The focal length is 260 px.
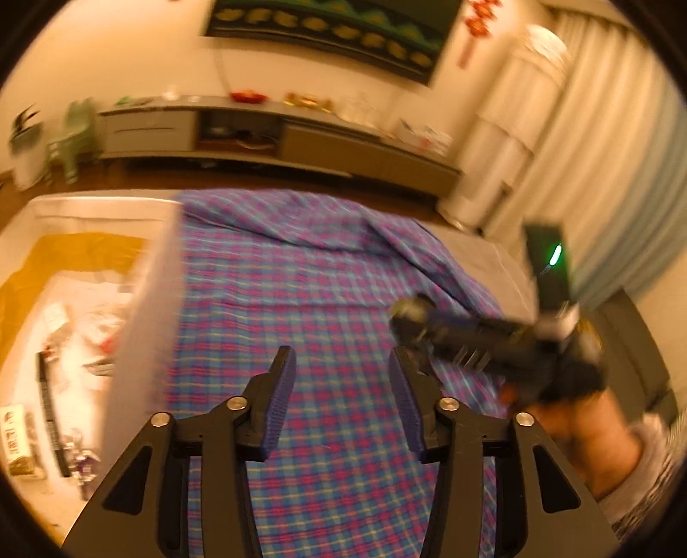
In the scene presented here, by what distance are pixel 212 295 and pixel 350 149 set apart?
1.292 meters

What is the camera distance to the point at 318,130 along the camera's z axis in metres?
1.213

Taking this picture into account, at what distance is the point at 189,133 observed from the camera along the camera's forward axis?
3.457 ft

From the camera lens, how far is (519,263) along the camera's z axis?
1548 millimetres

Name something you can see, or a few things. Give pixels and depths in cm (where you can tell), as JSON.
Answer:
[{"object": "marker", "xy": [47, 412]}, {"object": "box", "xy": [142, 326], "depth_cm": 13.4}]

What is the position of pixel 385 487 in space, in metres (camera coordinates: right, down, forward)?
(0.043, 0.188, 0.190)

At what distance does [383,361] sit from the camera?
29.4cm

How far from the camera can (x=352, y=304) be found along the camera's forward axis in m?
0.338

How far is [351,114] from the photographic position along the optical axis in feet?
4.435

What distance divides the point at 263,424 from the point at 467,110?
2.203 meters

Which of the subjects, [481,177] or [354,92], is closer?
[354,92]

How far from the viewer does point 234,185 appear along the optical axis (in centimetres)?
132.8

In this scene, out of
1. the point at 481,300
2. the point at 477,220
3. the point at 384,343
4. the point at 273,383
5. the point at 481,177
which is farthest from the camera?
the point at 477,220

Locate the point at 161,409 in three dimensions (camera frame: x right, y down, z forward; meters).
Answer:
(-0.149, 0.104, 0.166)

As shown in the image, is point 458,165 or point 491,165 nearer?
point 491,165

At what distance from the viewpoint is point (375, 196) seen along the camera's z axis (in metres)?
1.659

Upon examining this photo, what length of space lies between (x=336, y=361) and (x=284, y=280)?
0.125 meters

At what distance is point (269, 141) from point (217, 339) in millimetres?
1431
